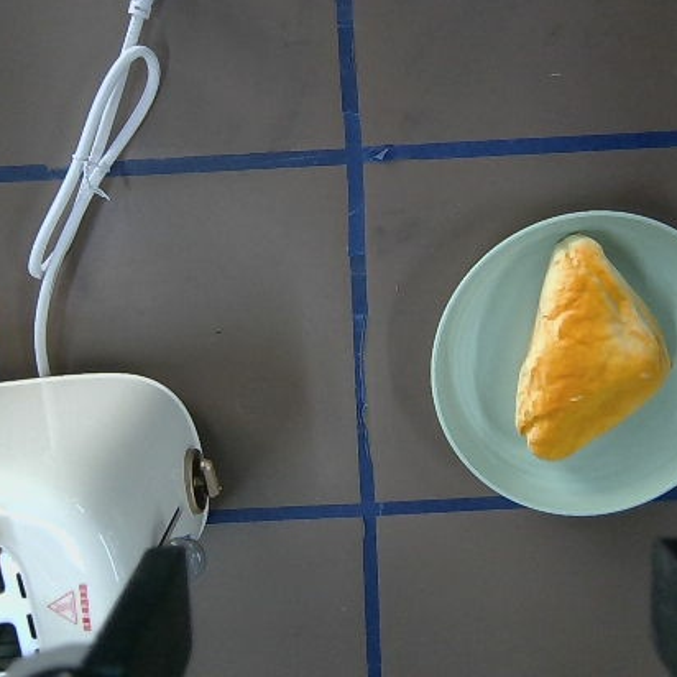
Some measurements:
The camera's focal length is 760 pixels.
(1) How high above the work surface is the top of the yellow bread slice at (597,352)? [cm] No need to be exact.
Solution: Measured up from the work surface, the highest point of the yellow bread slice at (597,352) is at 5 centimetres.
